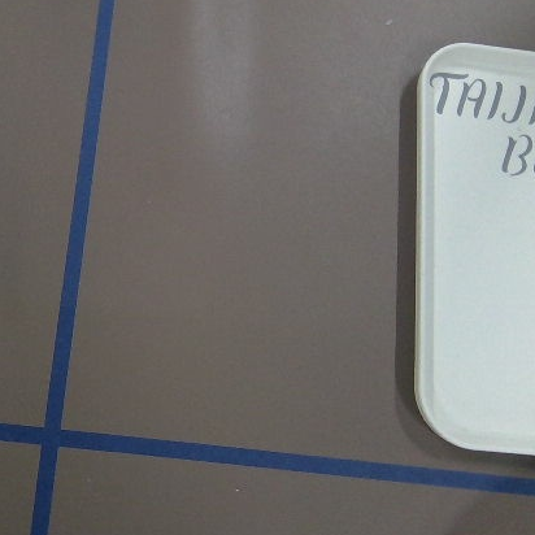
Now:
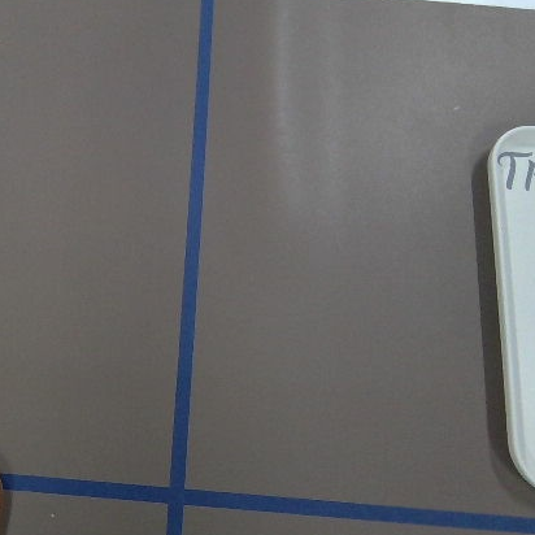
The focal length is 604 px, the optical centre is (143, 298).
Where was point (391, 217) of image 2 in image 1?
[308, 140]
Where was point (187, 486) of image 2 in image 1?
[64, 427]
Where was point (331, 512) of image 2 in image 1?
[219, 457]
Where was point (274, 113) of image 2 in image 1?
[187, 19]
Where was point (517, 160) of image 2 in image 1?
[451, 82]
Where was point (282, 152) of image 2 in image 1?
[193, 63]
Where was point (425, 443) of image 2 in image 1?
[326, 386]
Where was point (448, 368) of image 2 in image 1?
[358, 306]
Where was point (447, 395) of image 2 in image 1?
[354, 335]
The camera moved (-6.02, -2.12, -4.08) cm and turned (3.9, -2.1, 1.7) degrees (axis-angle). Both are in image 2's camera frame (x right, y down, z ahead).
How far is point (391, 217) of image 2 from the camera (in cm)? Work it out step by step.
In image 1: (308, 140)
Lens distortion: small
Corrected for the turn = (308, 140) rotated by (-3.9, 2.1, -1.7) degrees = (325, 177)
Shift in x = 325 − 391 = -66 px
Pixels from centre = 325 − 143 = 182 px
Depth = (focal length × move right − pixels from centre × move ahead) ÷ shift = (604 × (-6.02) − 182 × (-4.08)) ÷ (-66) = (-3636.08 − (-742.56)) ÷ (-66) = -2893.52 ÷ (-66) = 43.8 cm
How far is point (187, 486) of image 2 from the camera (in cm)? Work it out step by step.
In image 1: (64, 427)
Lens distortion: small
Corrected for the turn = (64, 427) rotated by (-3.9, 2.1, -1.7) degrees = (90, 472)
Shift in x = 90 − 187 = -97 px
Pixels from centre = 90 − 143 = -53 px
Depth = (focal length × move right − pixels from centre × move ahead) ÷ shift = (604 × (-6.02) − (-53) × (-4.08)) ÷ (-97) = (-3636.08 − 216.24) ÷ (-97) = -3852.32 ÷ (-97) = 39.7 cm
